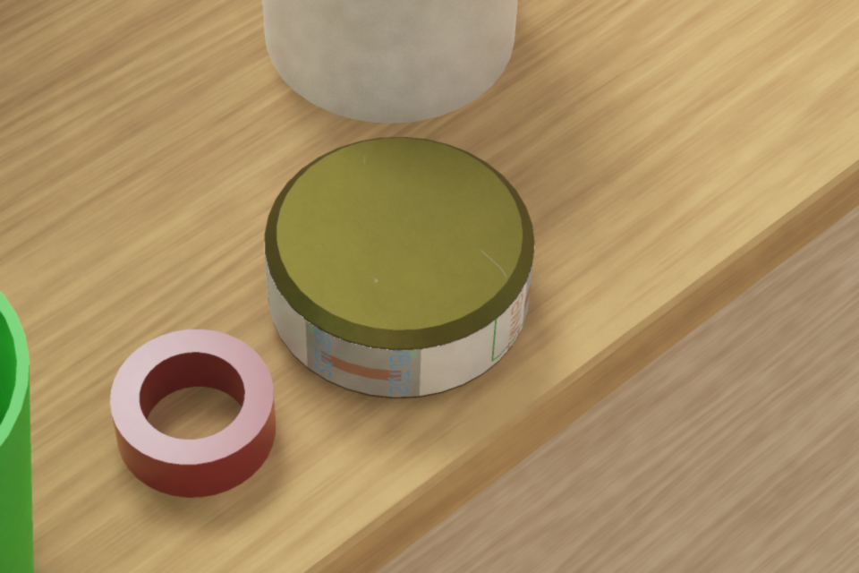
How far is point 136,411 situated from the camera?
590 mm

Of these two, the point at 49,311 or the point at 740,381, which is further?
the point at 740,381

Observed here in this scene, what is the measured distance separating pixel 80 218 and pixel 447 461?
15.4 cm

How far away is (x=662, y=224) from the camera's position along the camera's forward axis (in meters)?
0.664

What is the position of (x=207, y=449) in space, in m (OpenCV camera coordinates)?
(-0.066, 0.048, 0.583)

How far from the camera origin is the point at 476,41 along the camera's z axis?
67.2 cm

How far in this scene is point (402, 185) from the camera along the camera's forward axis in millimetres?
625

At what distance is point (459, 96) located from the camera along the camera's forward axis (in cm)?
68.8

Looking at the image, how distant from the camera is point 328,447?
23.89 inches

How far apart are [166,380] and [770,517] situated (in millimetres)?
906

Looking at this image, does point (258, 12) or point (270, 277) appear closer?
point (270, 277)

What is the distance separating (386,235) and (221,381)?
0.069 m

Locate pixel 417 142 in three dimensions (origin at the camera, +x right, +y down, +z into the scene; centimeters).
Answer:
(-0.4, -4.7, 63.7)

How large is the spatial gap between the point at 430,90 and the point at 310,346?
0.118m

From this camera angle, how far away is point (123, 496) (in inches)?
23.40

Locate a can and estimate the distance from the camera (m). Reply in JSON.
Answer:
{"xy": [398, 267], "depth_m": 0.606}

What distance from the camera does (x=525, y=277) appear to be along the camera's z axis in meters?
0.609

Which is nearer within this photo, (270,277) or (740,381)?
(270,277)
